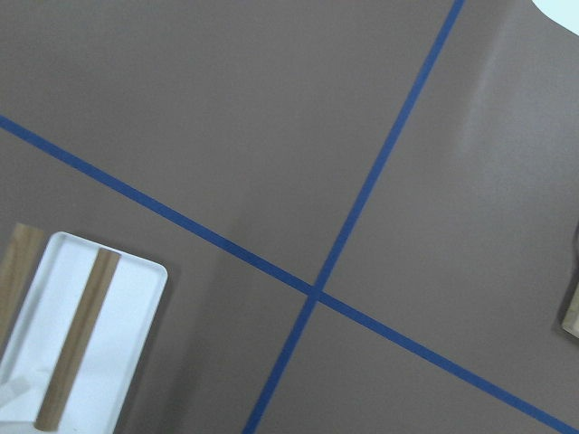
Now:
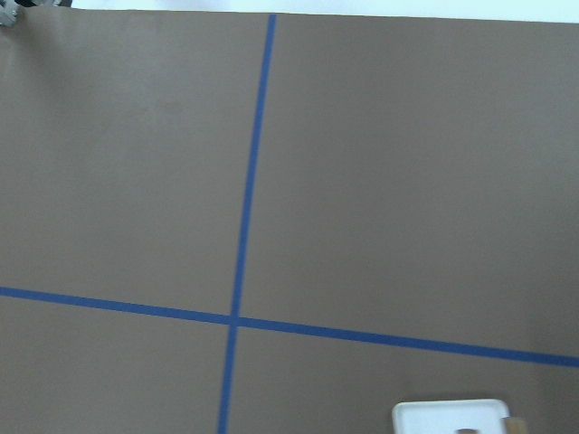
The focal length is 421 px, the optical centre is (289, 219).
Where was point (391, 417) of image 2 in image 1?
[47, 241]
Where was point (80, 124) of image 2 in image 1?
out of view
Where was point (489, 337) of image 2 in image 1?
[191, 209]
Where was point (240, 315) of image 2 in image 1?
out of view
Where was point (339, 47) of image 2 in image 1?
out of view
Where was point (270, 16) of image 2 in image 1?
out of view
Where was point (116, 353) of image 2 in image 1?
out of view
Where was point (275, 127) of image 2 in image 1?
out of view
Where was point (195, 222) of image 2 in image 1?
out of view
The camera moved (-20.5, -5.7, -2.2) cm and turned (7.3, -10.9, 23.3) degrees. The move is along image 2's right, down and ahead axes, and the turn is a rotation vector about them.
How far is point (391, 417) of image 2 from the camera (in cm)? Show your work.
Match in image 1: (47, 241)
Lens distortion: small
With the camera's turn undone = (47, 241) rotated by (-7.3, 10.9, -23.3) degrees = (174, 364)
Disparity in x = 174 - 391 = -217 px
Pixels from centre = 174 - 289 = -115 px
Depth = (focal length * move right - pixels from centre * move ahead) / disparity = (421 * (-20.5) - (-115) * (-2.2)) / (-217) = (-8630.5 - 253) / (-217) = -8883.5 / (-217) = 40.9 cm
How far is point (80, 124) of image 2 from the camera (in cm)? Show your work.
Match in image 1: out of view, so can't triangulate
Depth by eye: about 53.1 cm
